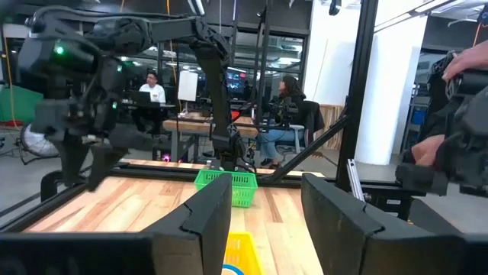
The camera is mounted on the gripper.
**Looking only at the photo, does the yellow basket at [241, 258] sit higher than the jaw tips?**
No.

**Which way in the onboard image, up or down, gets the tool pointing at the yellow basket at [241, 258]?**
Down, in the image.

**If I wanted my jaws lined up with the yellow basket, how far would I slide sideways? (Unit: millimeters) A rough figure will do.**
Looks like 18 mm to the left.

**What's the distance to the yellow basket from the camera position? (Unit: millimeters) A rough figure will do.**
About 386 mm.

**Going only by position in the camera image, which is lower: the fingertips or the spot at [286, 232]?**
In the camera image, the spot at [286, 232] appears lower than the fingertips.

